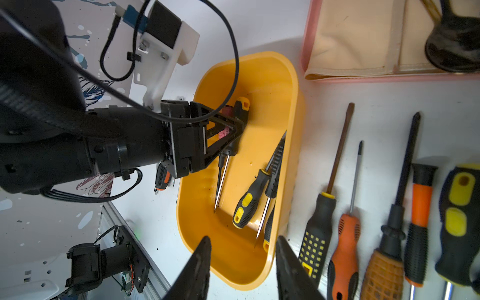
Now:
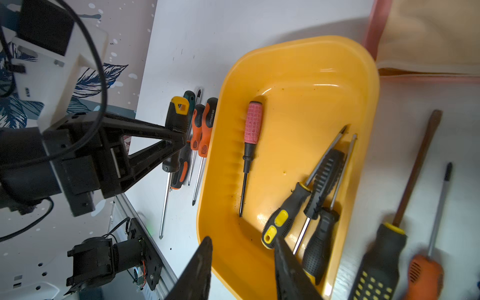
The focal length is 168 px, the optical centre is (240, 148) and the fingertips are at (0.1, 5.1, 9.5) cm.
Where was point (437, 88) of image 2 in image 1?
[350, 87]
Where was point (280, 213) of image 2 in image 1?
[246, 196]
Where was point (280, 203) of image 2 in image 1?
[247, 188]
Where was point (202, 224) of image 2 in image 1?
[182, 215]
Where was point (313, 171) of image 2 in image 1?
[271, 159]
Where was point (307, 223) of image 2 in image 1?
[268, 202]
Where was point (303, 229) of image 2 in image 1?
[266, 207]
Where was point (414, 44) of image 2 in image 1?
[331, 56]
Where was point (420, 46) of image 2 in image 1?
[335, 57]
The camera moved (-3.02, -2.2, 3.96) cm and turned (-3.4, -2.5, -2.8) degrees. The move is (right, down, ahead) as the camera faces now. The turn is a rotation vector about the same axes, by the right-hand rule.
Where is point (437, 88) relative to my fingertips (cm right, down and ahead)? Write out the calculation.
Match in image 1: (350, 87)
Lens distortion: small
Without the rotation = (350, 87) rotated by (3.4, 2.5, 2.8) degrees = (367, 79)
Disparity in x = 367 - 437 = -70 px
Pixels from centre = 367 - 240 = 127 px
Depth = (focal length × move right - pixels from centre × move ahead) / disparity = (168 × (-3.02) - 127 × 3.96) / (-70) = (-507.36 - 502.92) / (-70) = -1010.28 / (-70) = 14.4 cm
Right of the camera ≈ 17.0 cm
Down from the camera ≈ -4.8 cm
Offset = (right, down, depth) - fingertips = (17.0, -4.8, 14.4) - (0.1, 5.1, 9.5) = (16.9, -9.9, 4.9) cm
Between the fingers? no
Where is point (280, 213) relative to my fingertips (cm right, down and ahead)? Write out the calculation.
Match in image 1: (246, 196)
Lens distortion: small
Without the rotation = (246, 196) rotated by (3.4, 2.5, 2.8) degrees = (251, 186)
Disparity in x = 251 - 280 = -29 px
Pixels from centre = 251 - 240 = 11 px
Depth = (focal length × move right - pixels from centre × move ahead) / disparity = (168 × (-3.02) - 11 × 3.96) / (-29) = (-507.36 - 43.56) / (-29) = -550.92 / (-29) = 19.0 cm
Right of the camera ≈ 4.5 cm
Down from the camera ≈ 6.8 cm
Offset = (right, down, depth) - fingertips = (4.5, 6.8, 19.0) - (0.1, 5.1, 9.5) = (4.4, 1.7, 9.5) cm
Between the fingers? no
